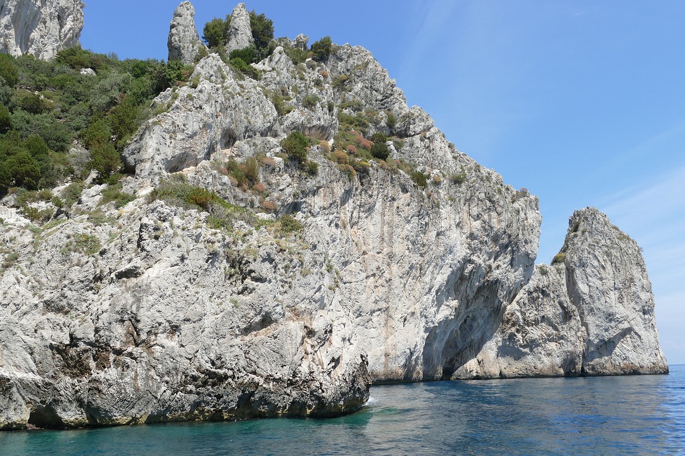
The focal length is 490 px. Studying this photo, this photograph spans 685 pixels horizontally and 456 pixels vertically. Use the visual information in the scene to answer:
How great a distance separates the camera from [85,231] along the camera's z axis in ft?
78.2

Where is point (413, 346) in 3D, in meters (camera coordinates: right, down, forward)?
(6.50, 10.84, 43.94)

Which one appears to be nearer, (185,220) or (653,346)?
(185,220)

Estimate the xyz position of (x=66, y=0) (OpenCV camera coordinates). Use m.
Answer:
(-34.38, -28.36, 62.33)

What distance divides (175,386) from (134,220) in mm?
8491

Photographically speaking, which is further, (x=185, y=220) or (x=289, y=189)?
(x=289, y=189)

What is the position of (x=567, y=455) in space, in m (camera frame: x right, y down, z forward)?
(7.34, 7.41, 15.53)

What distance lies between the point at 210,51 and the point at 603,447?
4218 cm

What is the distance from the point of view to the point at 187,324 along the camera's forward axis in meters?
21.7

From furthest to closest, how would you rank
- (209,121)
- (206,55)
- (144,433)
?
1. (206,55)
2. (209,121)
3. (144,433)

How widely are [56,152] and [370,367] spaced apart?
28.8 m

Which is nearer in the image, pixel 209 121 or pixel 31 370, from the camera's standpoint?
pixel 31 370

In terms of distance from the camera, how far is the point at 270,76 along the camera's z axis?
4429 cm

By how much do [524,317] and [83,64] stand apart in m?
58.3

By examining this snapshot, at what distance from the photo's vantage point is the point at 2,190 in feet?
92.7

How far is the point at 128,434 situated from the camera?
18.2 m

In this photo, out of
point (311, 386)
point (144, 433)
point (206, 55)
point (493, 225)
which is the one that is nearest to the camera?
point (144, 433)

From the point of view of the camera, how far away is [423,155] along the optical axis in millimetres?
51286

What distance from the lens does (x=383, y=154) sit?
47.7 meters

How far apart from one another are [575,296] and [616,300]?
546cm

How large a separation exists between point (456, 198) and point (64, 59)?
46154 mm

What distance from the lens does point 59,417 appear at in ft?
65.1

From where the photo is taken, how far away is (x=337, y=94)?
5814 centimetres
